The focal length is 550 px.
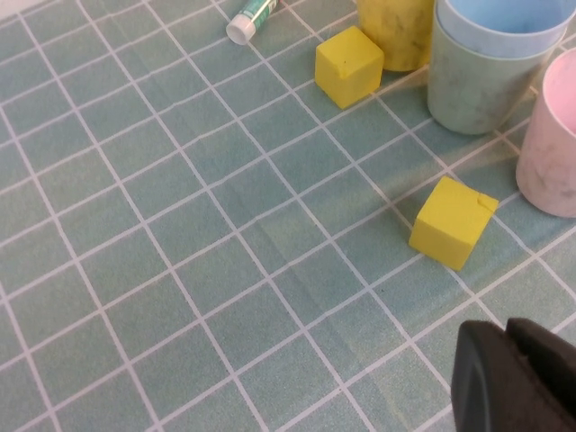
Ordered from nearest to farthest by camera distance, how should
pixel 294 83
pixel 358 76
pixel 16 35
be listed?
pixel 358 76 → pixel 294 83 → pixel 16 35

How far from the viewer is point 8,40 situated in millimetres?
454

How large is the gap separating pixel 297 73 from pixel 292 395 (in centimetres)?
24.1

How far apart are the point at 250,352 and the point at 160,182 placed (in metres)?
0.137

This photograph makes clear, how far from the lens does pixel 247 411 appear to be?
0.987ft

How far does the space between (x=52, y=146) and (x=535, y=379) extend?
38.3cm

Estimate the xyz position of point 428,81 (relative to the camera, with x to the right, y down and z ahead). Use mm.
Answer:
(94, -97, 375)

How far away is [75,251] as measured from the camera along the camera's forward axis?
1.166 ft

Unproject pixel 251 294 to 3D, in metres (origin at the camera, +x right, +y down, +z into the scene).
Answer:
(-0.024, 0.044, 0.334)

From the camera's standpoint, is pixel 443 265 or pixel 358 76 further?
pixel 358 76

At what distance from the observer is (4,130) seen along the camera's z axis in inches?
16.10

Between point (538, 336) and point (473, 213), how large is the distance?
21.8 centimetres

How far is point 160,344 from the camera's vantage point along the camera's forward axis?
322mm

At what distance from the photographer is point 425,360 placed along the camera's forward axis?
12.20 inches

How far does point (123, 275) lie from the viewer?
0.345 meters

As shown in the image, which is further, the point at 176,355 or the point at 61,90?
the point at 61,90

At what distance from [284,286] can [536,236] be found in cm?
16.0

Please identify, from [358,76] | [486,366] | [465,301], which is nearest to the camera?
[486,366]

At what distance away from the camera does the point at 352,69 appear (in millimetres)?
374

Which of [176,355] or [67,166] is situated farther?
[67,166]

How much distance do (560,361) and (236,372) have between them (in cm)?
23.8

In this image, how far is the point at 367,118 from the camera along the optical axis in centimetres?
39.6

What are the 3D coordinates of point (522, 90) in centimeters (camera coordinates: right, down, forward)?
(14.2, -8.1, 33.7)
